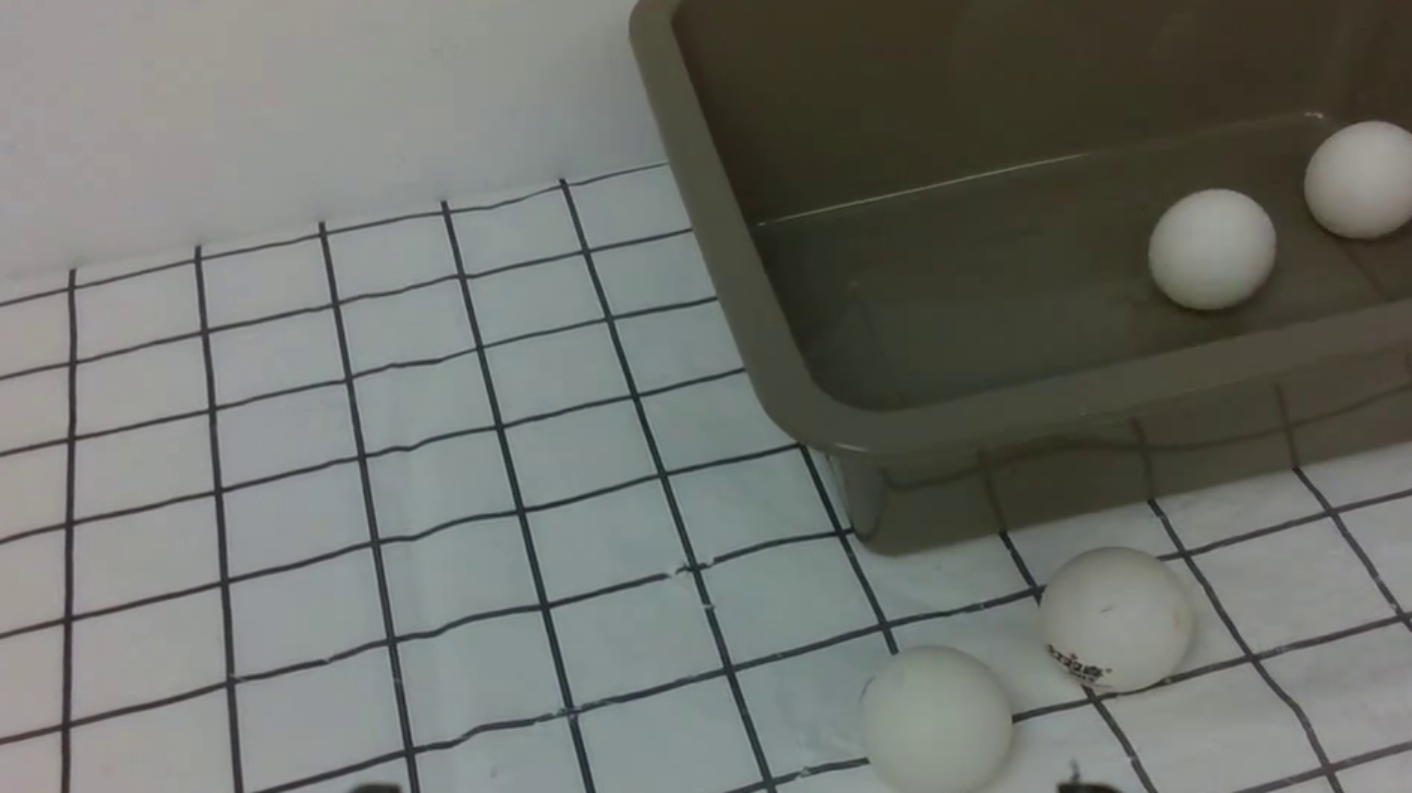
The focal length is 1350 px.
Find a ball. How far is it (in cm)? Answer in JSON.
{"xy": [1215, 238], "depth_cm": 44.4}
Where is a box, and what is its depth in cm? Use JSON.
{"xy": [942, 141], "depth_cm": 51.7}
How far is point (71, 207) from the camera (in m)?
0.51
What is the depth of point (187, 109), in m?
0.49
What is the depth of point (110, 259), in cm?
53.5
